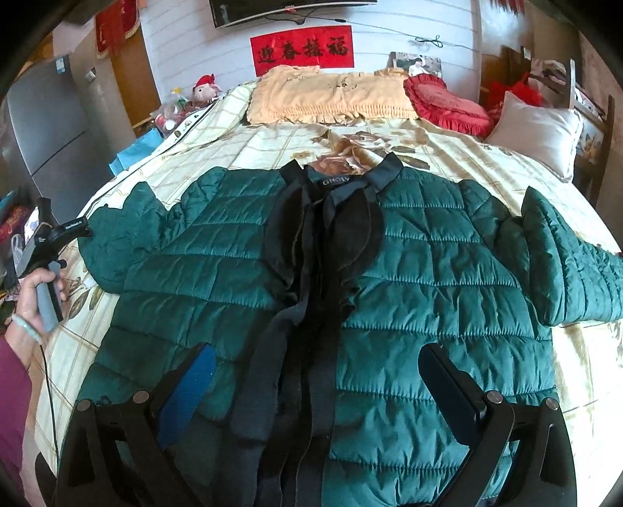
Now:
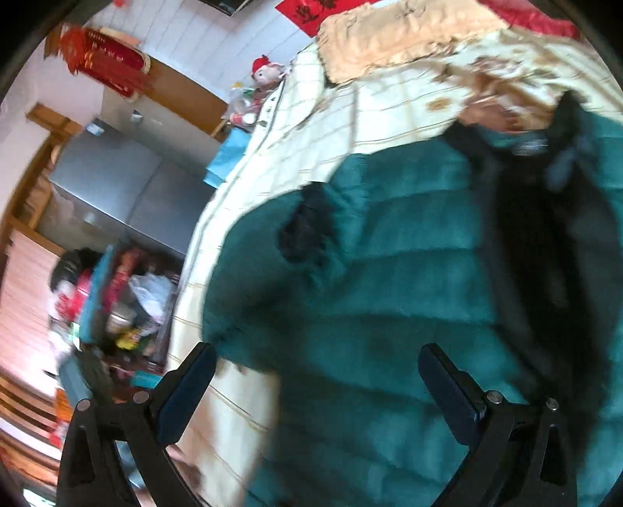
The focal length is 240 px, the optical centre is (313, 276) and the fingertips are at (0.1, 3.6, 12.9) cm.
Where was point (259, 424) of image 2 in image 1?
[94, 345]
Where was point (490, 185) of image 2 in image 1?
[288, 194]
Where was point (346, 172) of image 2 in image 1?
[210, 176]
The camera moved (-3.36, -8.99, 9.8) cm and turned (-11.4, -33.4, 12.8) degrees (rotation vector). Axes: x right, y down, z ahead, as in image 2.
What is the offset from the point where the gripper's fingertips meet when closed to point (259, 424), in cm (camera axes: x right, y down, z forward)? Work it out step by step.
Match in image 1: (94, 345)
Lens distortion: too large to triangulate
Estimated depth ≈ 23.3 cm
Right of the camera ≈ -6.3 cm
Down from the camera ≈ 17.0 cm
Offset = (right, down, depth) - fingertips = (-6.3, 17.0, 23.3) - (0.1, 3.6, 12.9) = (-6.4, 13.4, 10.4) cm
Between the fingers? no
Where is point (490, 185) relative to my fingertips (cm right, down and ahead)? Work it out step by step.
Match in image 1: (288, 194)
Lens distortion: too large to triangulate
Estimated depth ≈ 12.3 cm
Right of the camera ≈ 12.1 cm
Down from the camera ≈ -6.3 cm
Offset = (right, down, depth) - fingertips = (12.1, -6.3, 12.3) - (0.1, 3.6, 12.9) = (12.0, -9.9, -0.6) cm
Between the fingers? no
